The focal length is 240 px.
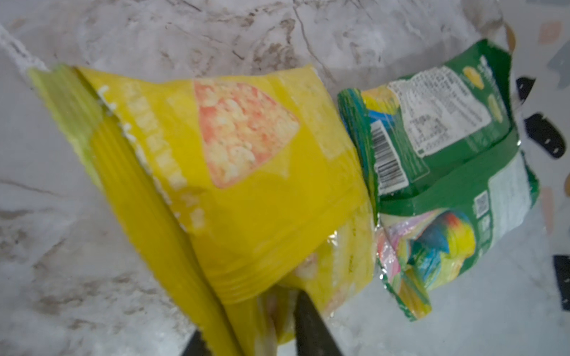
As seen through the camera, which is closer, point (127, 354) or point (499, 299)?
point (127, 354)

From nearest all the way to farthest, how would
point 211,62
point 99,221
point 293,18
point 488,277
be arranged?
point 99,221 < point 211,62 < point 293,18 < point 488,277

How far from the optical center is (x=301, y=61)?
0.532 feet

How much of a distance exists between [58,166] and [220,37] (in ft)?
0.372

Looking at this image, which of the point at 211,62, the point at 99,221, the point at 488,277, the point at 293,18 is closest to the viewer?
the point at 99,221

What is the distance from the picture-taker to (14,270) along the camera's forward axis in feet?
0.348

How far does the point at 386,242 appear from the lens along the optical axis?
14.1cm

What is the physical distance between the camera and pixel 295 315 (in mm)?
90

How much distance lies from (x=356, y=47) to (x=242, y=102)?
133mm

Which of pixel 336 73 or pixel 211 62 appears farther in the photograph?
pixel 336 73

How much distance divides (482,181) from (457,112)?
0.140 feet

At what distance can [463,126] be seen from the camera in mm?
159

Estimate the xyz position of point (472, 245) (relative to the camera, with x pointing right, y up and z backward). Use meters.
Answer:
(0.108, -0.036, -0.153)

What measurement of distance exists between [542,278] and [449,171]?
0.527 ft

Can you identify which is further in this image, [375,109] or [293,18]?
[293,18]

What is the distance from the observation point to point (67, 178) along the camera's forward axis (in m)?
0.115

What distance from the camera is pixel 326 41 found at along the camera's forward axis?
17.0 cm

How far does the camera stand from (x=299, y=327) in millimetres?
83

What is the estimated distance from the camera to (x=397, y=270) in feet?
0.486

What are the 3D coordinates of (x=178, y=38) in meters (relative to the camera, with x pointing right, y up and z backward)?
(-0.065, 0.079, -0.137)

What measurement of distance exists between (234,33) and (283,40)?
33 mm

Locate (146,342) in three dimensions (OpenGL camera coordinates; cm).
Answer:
(-7.4, -8.2, -12.5)

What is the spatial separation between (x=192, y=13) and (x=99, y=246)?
0.449 ft
